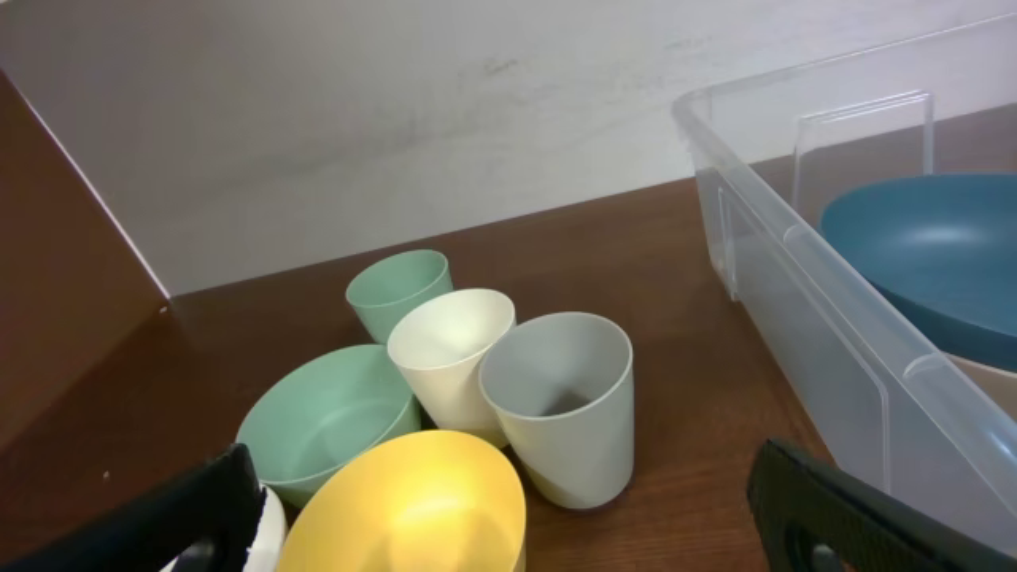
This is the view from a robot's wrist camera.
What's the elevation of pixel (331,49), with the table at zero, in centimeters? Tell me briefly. Its height is 23.1 cm.
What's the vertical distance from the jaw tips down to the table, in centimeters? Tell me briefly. The drop is 16.8 cm.
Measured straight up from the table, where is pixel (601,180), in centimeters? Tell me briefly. It's 1.9 cm up.
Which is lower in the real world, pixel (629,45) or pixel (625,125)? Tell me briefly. It's pixel (625,125).
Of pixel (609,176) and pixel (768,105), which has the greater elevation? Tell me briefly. Pixel (768,105) is higher.
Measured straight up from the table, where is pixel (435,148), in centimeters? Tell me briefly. Its height is 10.3 cm.
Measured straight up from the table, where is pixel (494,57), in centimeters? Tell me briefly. It's 17.9 cm up.
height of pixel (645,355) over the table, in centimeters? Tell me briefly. Its height is 0.0 cm.
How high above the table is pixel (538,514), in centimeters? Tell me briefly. Its height is 0.0 cm.
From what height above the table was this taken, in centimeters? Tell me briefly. It's 24.3 cm up.
